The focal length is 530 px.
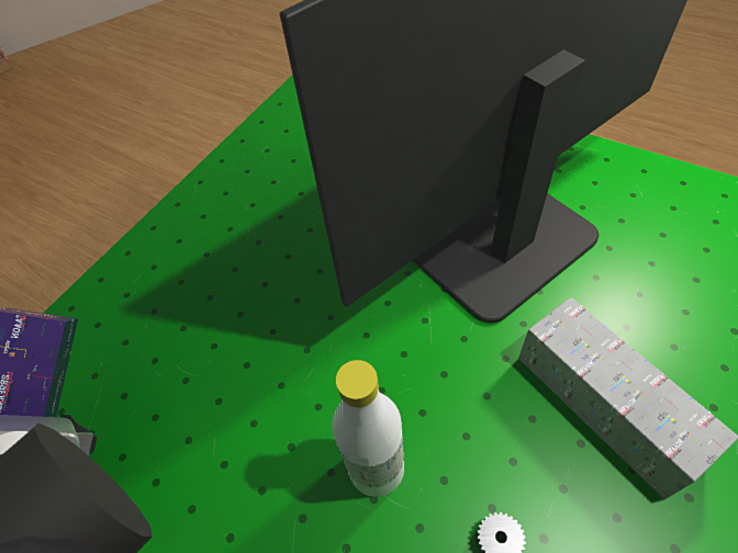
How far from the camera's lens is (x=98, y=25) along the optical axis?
2.425m

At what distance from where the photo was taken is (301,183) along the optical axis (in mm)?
830

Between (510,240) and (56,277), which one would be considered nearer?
(510,240)

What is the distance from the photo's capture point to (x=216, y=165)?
869 mm

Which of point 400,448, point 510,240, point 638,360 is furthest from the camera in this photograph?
point 510,240

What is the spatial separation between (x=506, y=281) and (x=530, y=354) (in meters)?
0.117

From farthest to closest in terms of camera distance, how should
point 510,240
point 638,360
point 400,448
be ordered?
1. point 510,240
2. point 638,360
3. point 400,448

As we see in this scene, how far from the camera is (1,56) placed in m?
2.225

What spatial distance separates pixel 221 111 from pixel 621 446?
1838 millimetres

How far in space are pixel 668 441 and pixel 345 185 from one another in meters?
0.380

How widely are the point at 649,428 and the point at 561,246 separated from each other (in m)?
0.274

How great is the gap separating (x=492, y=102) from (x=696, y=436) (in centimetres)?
36.3

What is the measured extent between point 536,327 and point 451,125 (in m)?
0.240

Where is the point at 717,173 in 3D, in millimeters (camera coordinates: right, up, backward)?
(500, 148, -778)

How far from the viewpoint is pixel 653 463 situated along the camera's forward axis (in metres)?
0.519

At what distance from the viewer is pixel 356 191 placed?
0.446 meters

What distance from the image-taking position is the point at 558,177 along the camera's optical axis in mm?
798

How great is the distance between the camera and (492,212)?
755 millimetres

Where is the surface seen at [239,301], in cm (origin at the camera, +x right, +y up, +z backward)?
(-17.3, -3.3, -71.3)

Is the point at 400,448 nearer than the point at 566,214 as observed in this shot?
Yes

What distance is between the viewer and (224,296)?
0.718 m

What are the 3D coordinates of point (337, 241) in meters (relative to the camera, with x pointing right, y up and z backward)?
(-0.028, 0.031, -0.474)

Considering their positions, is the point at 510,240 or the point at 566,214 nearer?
the point at 510,240
